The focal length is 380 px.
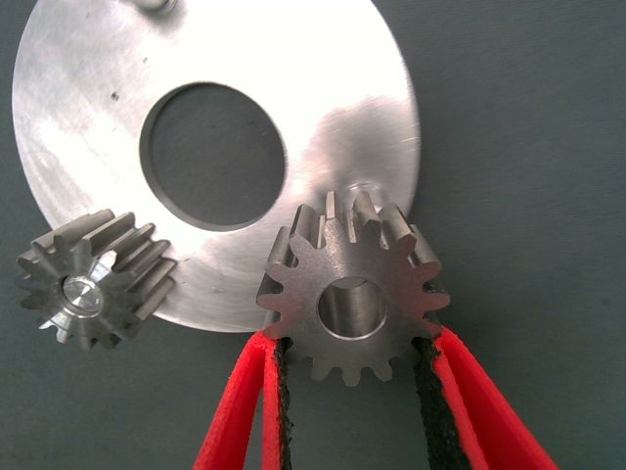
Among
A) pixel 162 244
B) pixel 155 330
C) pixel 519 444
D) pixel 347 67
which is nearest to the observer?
pixel 519 444

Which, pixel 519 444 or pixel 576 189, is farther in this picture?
pixel 576 189

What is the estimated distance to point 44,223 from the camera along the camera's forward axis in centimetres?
14.3

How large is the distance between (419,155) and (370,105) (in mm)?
23

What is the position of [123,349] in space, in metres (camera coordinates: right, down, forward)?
(-0.084, 0.047, 0.164)

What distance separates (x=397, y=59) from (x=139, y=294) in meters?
0.109

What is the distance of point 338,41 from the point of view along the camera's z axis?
113 millimetres

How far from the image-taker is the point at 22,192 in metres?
0.139

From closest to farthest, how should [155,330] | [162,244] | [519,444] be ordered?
[519,444]
[162,244]
[155,330]

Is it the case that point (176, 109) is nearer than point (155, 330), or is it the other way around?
point (176, 109)

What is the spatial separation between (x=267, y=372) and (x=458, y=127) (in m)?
0.099

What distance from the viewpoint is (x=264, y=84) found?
0.118 m

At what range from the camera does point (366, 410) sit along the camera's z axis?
0.169 m

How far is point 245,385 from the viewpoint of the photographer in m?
0.075

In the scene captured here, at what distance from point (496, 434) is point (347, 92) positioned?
3.88 inches

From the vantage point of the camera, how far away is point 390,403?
0.546ft

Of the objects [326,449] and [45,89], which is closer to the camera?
[45,89]

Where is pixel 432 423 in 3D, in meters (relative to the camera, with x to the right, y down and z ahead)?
(0.024, 0.037, 0.077)

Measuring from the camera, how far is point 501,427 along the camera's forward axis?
0.216 feet

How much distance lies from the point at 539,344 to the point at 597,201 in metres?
0.060

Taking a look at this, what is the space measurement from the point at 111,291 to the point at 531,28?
15.2cm

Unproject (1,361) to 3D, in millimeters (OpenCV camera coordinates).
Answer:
(-143, 54, 170)

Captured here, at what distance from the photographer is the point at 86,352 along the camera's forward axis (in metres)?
0.166
